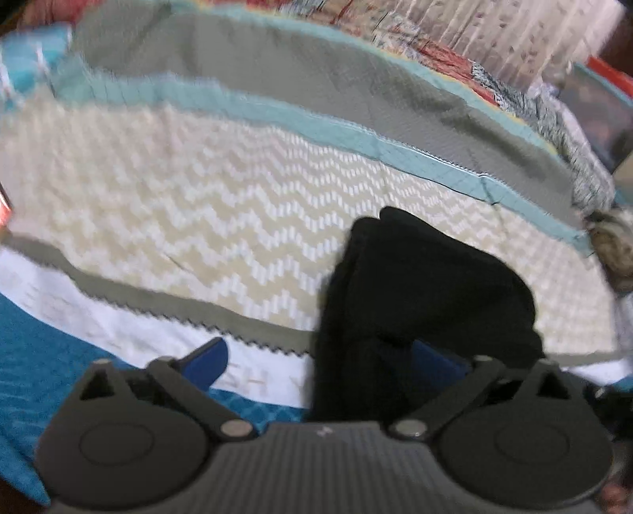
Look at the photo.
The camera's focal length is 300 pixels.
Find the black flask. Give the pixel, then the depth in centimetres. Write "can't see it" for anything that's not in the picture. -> can't see it
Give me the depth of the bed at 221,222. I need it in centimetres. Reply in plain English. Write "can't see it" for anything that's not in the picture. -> Looking through the camera, the bed at 221,222 is about 24.5 centimeters away.
